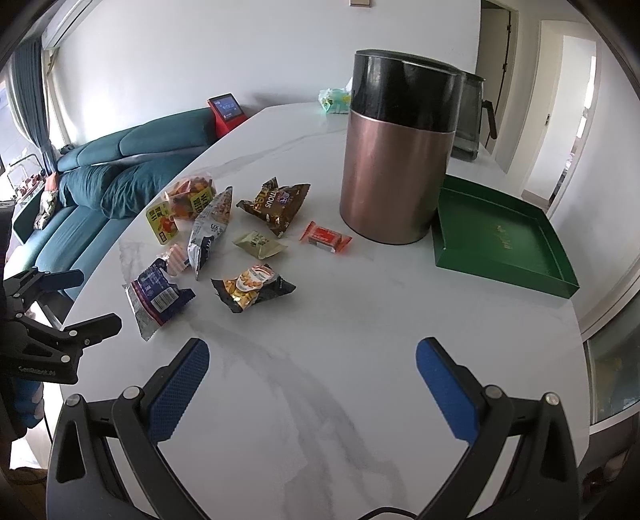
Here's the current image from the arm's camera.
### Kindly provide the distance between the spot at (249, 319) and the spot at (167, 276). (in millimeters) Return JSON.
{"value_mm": 122}

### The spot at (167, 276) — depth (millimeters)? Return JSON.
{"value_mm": 270}

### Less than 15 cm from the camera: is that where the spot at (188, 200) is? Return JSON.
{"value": false}

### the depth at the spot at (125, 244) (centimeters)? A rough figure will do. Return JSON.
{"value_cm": 34}

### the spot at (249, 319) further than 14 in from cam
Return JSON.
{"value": false}

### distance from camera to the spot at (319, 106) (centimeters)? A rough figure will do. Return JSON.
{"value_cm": 79}

